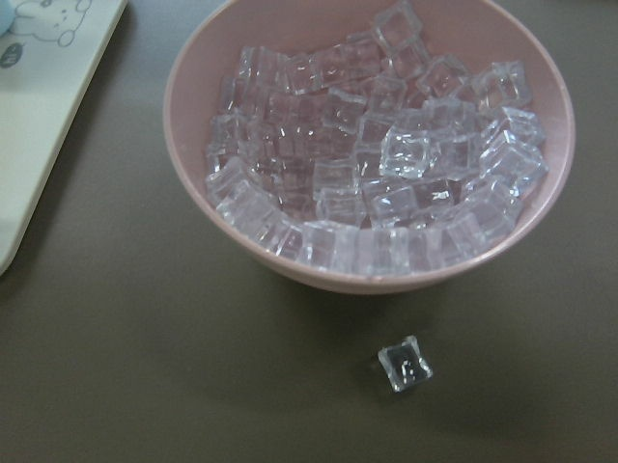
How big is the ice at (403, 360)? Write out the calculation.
Actual span ≈ 2.3 cm
Edge pixels: (396, 345), (415, 385)
Span in pixels = √((415 - 396)² + (385 - 345)²) = 44 px
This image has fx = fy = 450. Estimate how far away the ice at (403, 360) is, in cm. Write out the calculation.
Depth = focal length · actual span / span in pixels = 450 · 2.3 / 44 = 23.5 cm
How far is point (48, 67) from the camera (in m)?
0.348
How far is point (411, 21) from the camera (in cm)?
25.1
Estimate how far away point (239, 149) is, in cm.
23.6
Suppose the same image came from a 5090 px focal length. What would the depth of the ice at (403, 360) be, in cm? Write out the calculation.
Depth = focal length · actual span / span in pixels = 5090 · 2.3 / 44 = 266.1 cm
